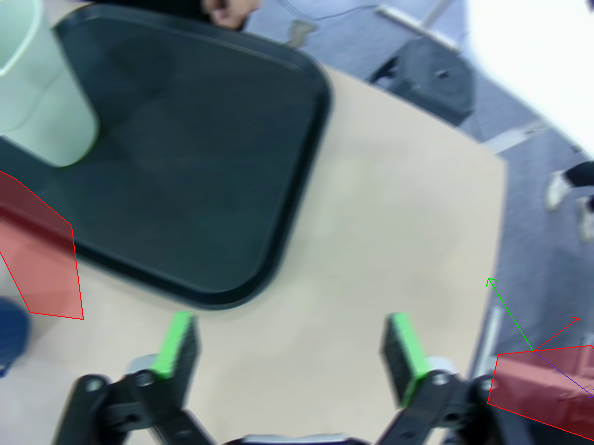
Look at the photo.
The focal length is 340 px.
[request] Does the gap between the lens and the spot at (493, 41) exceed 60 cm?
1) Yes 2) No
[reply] 2)
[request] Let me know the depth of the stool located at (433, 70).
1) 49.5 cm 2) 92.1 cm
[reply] 2)
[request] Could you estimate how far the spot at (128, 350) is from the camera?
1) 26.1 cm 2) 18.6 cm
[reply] 1)
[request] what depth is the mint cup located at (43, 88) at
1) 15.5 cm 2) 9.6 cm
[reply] 1)
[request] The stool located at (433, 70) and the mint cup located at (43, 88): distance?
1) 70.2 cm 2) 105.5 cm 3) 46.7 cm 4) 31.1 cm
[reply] 2)
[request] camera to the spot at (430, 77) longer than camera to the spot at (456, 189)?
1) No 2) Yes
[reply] 2)
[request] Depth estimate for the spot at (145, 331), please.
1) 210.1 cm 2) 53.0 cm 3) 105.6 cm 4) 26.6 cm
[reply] 4)
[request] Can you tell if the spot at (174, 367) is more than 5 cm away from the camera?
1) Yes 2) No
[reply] 1)
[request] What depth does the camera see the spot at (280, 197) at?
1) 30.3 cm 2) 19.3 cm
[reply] 1)
